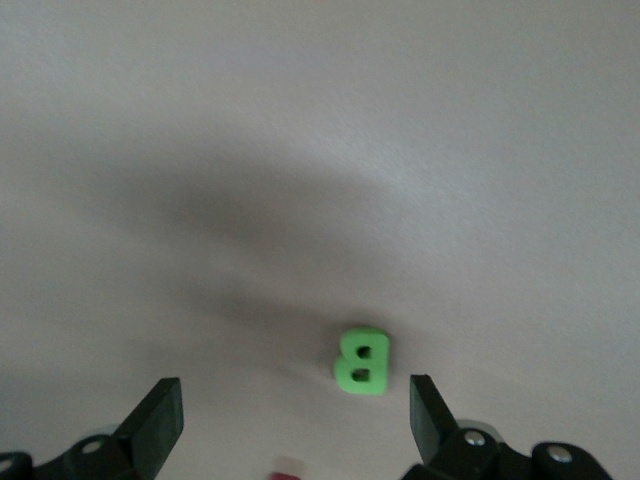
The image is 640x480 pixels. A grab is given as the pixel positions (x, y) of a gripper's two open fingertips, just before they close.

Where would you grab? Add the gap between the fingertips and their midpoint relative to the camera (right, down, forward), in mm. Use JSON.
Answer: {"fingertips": [[313, 356], [408, 358]], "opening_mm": 47, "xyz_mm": [19, 57, 189]}

